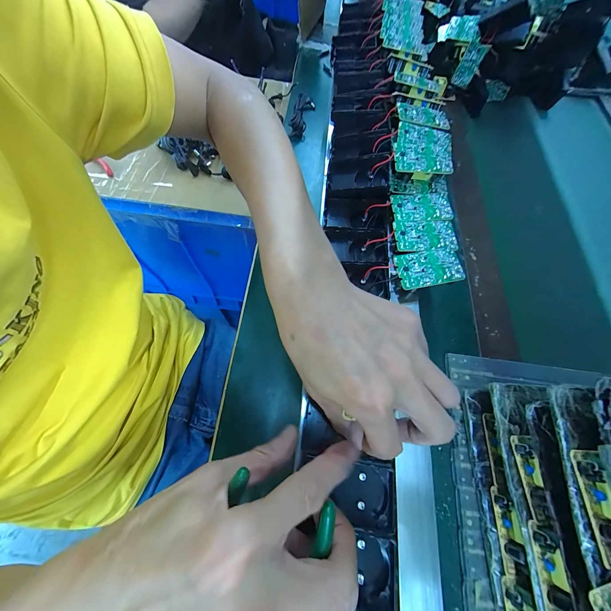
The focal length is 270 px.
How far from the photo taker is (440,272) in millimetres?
262

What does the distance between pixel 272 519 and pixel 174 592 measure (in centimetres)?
4.8

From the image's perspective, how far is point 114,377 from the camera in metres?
0.311

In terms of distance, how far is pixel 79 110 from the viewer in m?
0.194

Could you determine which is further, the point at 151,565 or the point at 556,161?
the point at 556,161

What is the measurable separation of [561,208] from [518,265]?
0.555 feet

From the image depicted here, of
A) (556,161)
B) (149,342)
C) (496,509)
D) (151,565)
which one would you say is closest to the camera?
(151,565)

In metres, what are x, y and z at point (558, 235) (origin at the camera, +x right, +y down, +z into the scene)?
(0.404, -0.112, 0.427)

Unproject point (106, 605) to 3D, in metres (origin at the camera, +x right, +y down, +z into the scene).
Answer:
(-0.090, 0.136, 0.121)

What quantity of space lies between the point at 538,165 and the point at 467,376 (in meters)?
0.411

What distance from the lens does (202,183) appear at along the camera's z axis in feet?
1.461

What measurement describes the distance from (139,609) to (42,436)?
0.809 ft

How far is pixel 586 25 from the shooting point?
47.8cm

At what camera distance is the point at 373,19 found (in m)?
0.435

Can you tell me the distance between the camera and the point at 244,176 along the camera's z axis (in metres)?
0.230

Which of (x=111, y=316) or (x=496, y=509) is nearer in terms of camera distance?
(x=496, y=509)

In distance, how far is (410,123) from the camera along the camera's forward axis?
1.022ft

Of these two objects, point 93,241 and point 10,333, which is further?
point 93,241

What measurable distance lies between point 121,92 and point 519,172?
555 mm

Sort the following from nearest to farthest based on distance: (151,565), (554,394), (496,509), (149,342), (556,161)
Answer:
(151,565) → (554,394) → (496,509) → (149,342) → (556,161)

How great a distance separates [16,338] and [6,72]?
0.184 meters

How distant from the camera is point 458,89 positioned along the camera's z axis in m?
0.516

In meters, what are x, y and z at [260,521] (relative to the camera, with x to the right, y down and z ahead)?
(-0.023, 0.107, 0.133)
